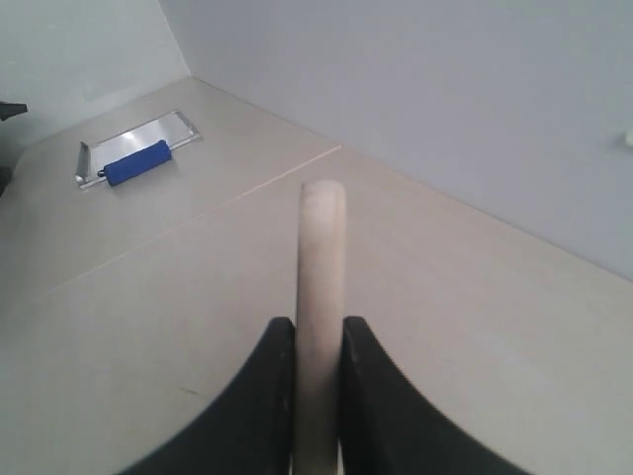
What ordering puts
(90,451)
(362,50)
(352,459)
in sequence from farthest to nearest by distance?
(362,50), (90,451), (352,459)

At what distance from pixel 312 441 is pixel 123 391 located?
1.500ft

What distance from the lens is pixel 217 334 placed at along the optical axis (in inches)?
20.43

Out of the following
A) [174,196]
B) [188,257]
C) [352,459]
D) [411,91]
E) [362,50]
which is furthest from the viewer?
[174,196]

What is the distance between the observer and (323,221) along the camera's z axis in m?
0.10

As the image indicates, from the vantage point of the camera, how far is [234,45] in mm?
1188

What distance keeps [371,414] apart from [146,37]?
2090 mm

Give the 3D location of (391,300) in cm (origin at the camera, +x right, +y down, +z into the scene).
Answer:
(7.5, 8.0, 47.7)

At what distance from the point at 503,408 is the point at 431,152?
32.6 centimetres

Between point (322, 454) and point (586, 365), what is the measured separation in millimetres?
325

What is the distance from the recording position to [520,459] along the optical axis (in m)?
0.31

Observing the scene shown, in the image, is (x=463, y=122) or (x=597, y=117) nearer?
(x=597, y=117)

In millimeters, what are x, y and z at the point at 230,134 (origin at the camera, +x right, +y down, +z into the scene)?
(-195, -197, 1137)

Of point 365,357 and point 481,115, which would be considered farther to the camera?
point 481,115

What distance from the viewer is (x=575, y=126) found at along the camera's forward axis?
0.38 meters

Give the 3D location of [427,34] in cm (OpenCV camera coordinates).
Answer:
(11.4, -18.6, 49.5)

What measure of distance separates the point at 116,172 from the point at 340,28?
2.172 ft

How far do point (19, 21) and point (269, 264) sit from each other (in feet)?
5.51

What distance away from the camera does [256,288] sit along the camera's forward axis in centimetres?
56.8

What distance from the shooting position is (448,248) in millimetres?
517

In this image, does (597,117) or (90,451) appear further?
(90,451)

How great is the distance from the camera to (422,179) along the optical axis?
0.64 metres

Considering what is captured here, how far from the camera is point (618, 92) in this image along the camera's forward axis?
0.33 metres
